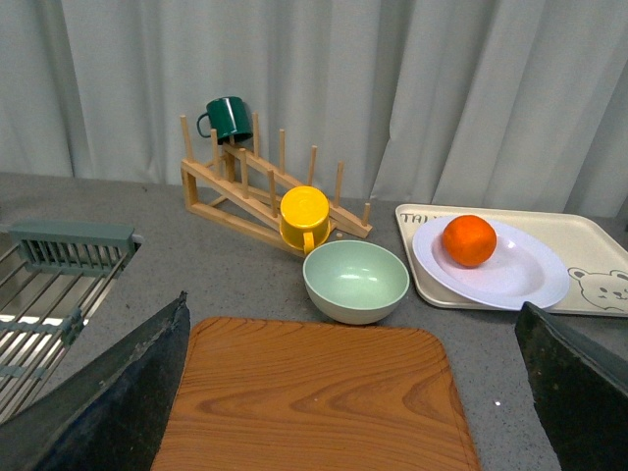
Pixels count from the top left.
[request] Taking depth into account, what's the distance between the point at <594, 221> and the point at <215, 287>? Give it in metres. Digits only.
[reply] 0.759
[request] what is distance between the point at <19, 249> and the point at <236, 231>
Give it in metres. Digits only.
[reply] 0.371
[request] how far is it the point at <613, 100> to the point at <91, 247>
Give it in metres. Digits only.
[reply] 0.939
[request] Please determine whether the point at <215, 287> is closer to the camera than the point at <594, 221>. True or false?
[reply] True.
[request] So how far away from us is the point at <236, 231> in this picture? Give it in metres. Digits only.
[reply] 0.673
[request] What distance is the point at <566, 128> from the camera at? Give it in metres. Digits only.
[reply] 0.690
